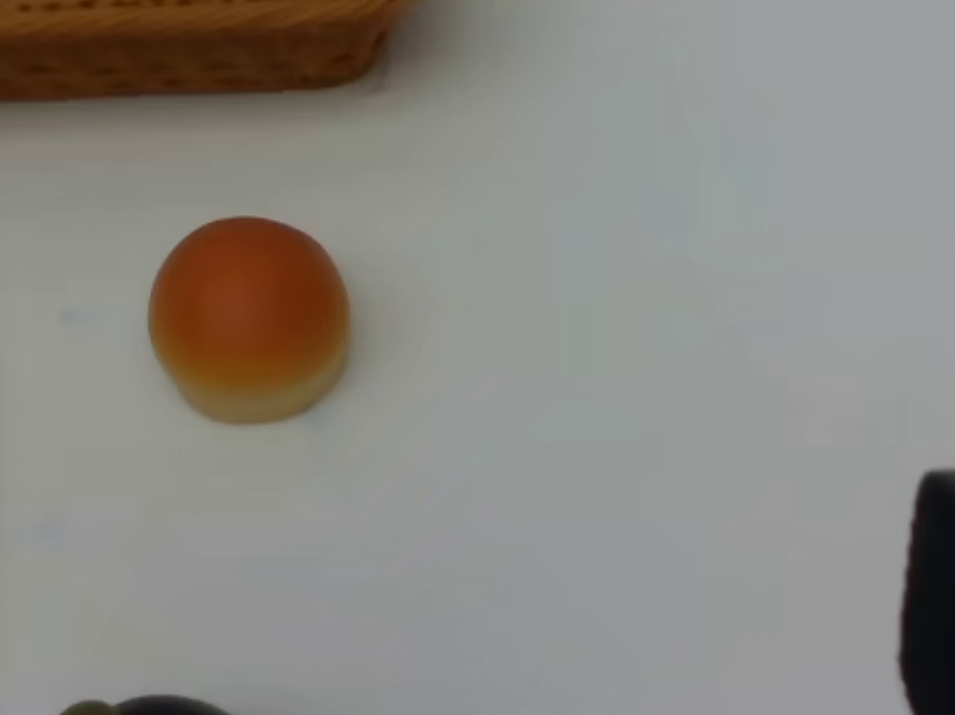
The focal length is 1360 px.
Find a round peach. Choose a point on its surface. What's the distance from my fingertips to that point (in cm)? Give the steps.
Where the fingertips would meet: at (387, 539), depth ≈ 12.0 cm
Round peach: at (248, 320), depth ≈ 40.8 cm
Forward = object depth - fingertip depth = 40.8 - 12.0 = 28.8 cm
Right of the fingertips ≈ -3.6 cm
Down from the fingertips ≈ 0.6 cm
Straight-line distance = √(forward² + right² + down²) = √(28.8² + (-3.6)² + 0.6²) = 29.0 cm
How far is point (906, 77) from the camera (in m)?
0.53
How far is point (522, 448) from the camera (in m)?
0.43
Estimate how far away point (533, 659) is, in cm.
38.5
